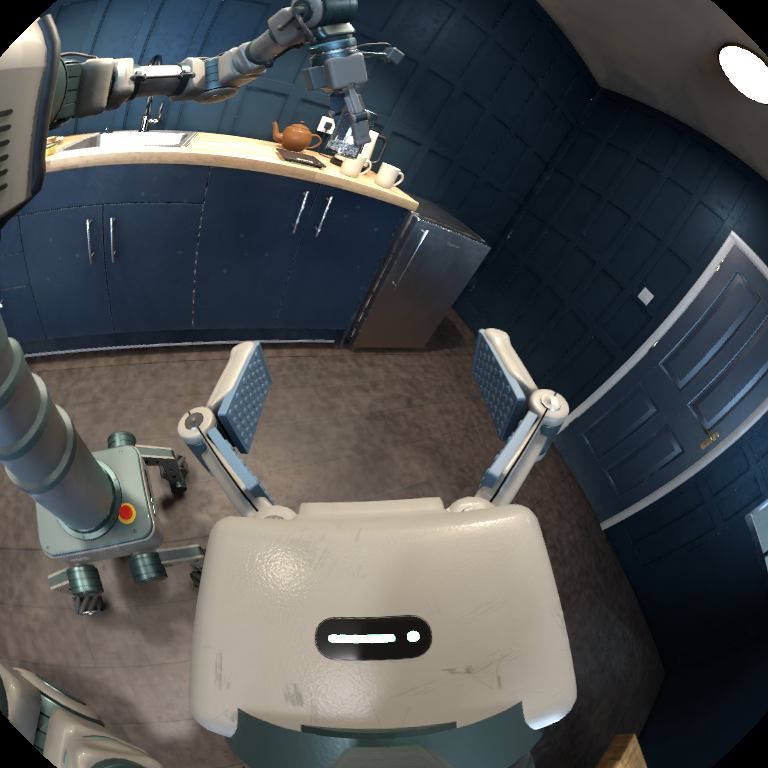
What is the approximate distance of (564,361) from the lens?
1940mm

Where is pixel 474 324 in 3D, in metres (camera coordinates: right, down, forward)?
(0.810, -0.532, 2.605)

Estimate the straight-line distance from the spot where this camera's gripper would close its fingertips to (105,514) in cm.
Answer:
68.4

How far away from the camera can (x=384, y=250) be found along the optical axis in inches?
50.44

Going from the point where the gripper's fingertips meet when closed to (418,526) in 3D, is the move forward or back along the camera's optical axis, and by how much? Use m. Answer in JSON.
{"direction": "back", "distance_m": 0.082}

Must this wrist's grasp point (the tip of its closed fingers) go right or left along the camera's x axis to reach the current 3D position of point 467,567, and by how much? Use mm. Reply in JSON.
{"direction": "right", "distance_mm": 21}

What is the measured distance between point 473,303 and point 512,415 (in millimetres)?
2725

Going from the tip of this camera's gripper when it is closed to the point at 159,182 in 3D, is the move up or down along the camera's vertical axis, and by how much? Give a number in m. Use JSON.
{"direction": "up", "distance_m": 0.626}

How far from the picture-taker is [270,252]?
1.051 meters

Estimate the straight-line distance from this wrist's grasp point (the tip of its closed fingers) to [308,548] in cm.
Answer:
9.7

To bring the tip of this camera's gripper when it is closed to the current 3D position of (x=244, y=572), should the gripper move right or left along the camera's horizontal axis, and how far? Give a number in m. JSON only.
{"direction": "left", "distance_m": 0.020}

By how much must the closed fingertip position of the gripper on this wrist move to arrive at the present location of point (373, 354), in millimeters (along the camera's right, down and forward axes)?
(-56, -163, 1672)

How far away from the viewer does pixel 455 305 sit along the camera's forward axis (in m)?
2.766

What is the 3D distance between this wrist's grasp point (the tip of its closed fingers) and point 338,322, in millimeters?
1445

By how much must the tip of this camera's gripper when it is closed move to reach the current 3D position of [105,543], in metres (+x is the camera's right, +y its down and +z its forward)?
(-0.569, 0.343, 0.240)

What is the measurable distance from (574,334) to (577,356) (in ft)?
0.524

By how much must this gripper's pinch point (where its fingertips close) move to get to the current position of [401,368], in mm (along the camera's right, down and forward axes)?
(112, -80, 1699)

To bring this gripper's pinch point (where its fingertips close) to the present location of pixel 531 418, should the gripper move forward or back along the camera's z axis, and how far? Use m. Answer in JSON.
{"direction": "back", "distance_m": 0.046}

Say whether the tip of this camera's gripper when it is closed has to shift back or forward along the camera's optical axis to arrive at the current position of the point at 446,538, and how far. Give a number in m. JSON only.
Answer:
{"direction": "back", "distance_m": 0.085}

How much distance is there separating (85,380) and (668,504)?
3310mm
